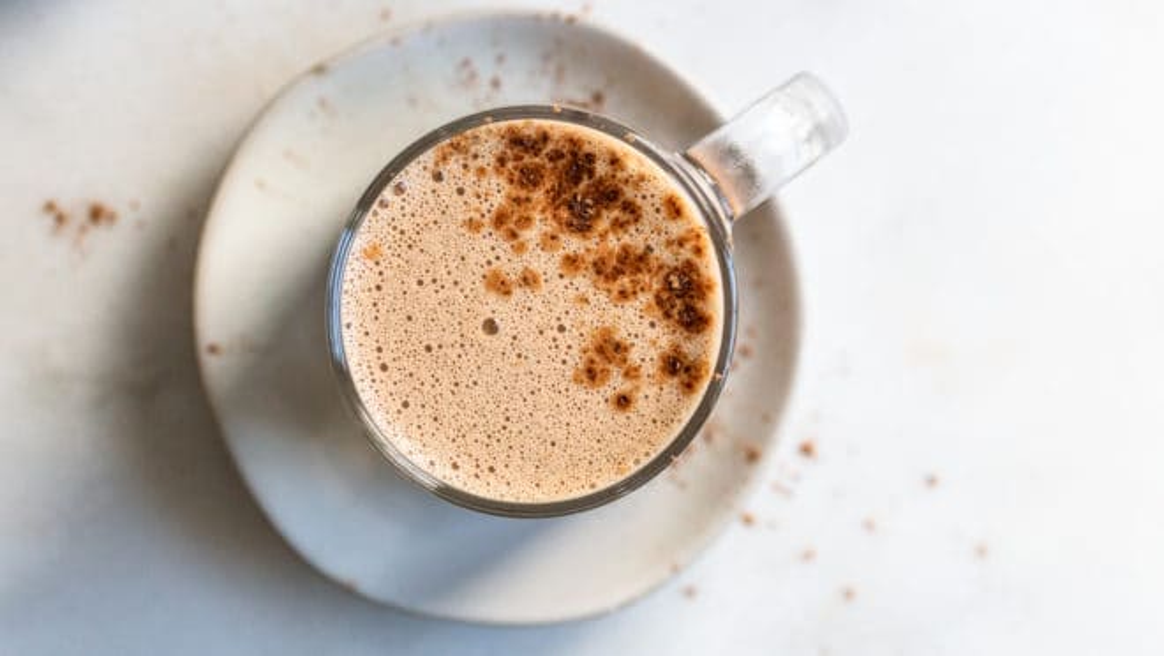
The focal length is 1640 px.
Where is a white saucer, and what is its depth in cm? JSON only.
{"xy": [300, 385], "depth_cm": 36.8}
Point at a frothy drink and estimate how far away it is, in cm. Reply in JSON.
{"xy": [531, 311], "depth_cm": 35.4}
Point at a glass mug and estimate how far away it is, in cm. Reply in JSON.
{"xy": [693, 171], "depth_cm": 35.1}
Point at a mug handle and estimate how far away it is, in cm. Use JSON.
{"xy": [769, 143], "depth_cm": 34.9}
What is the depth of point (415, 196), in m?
0.352
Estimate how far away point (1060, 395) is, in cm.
41.7
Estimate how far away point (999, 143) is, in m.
0.413
